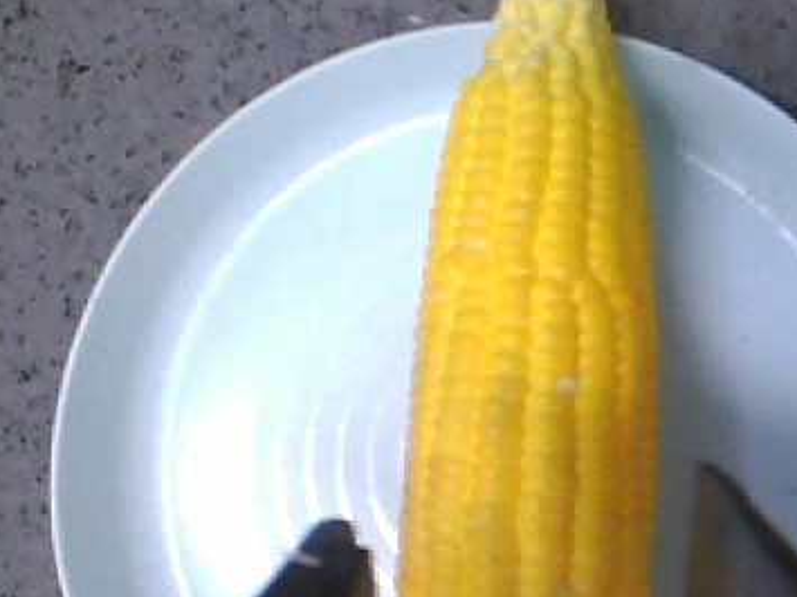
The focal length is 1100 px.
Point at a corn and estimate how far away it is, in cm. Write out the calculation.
Pixel: (524, 580)
Edge pixels: (414, 384), (656, 397)
Size in the image = √((656 − 414)² + (397 − 384)²) = 242 px
True size ≈ 4.3 cm
Distance from the camera = focal length × true size ÷ size in the image = 1100 × 4.3 ÷ 242 = 19.5 cm
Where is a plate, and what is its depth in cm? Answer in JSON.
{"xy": [239, 366], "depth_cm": 24.6}
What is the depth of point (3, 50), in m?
0.264
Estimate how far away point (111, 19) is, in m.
0.262
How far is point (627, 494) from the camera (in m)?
0.189
